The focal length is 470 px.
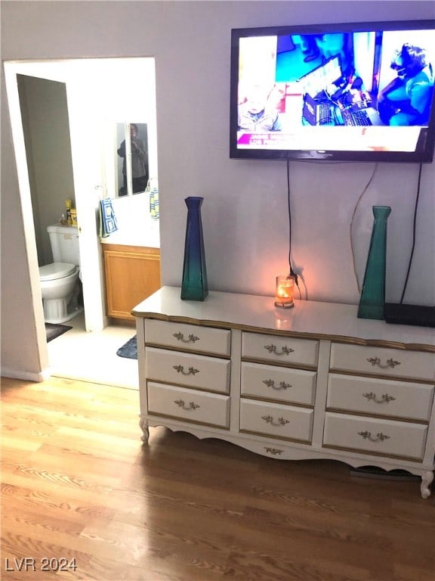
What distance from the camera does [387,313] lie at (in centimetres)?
220

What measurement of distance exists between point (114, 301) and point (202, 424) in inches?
69.1

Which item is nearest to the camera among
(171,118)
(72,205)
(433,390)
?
(433,390)

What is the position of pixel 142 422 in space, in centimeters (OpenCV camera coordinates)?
(-39, 69, 248)

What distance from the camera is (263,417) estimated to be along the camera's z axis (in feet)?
7.44

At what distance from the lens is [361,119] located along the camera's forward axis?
6.89 ft

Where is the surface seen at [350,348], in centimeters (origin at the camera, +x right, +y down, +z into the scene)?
(58, 25, 206)

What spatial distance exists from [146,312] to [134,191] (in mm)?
1969

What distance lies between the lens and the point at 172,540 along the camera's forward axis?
75.0 inches

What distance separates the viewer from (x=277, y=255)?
249 centimetres

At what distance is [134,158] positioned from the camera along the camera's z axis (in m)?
3.91

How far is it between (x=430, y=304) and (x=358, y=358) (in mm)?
576

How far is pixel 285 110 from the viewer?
2182 millimetres

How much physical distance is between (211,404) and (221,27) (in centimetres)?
182

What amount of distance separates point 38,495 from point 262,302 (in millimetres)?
1390

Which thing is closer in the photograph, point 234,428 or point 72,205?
point 234,428

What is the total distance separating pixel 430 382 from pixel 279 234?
100 centimetres

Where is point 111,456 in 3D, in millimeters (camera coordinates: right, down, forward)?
(-539, 842, 2400)

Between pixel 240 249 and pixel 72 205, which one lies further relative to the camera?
pixel 72 205

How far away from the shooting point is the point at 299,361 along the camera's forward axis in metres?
2.14

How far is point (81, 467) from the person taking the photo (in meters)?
2.32

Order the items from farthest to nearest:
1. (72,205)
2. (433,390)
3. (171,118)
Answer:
(72,205), (171,118), (433,390)

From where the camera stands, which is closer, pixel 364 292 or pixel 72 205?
pixel 364 292
